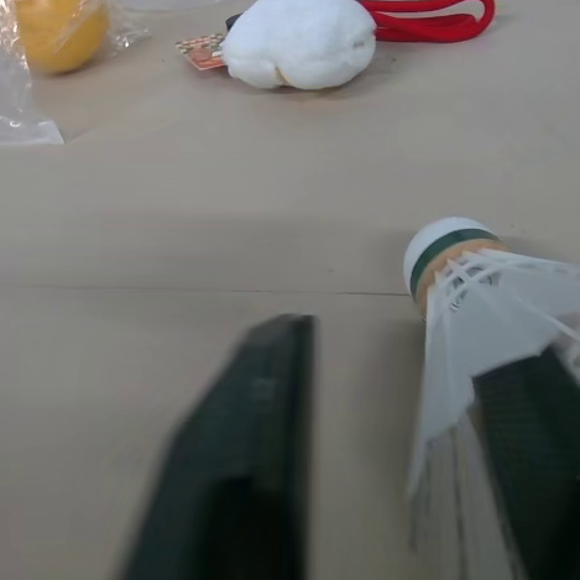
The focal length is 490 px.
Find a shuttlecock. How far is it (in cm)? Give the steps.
Pixel: (304, 41)
Edge pixels: (225, 40), (375, 40)
Apparent size = 375 − 225 = 150 px
Physical size ≈ 7.2 cm
Depth = focal length × physical size / apparent size = 490 × 7.2 / 150 = 23.5 cm
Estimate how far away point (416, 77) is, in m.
0.244
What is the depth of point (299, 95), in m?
0.244
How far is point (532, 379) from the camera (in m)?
0.071
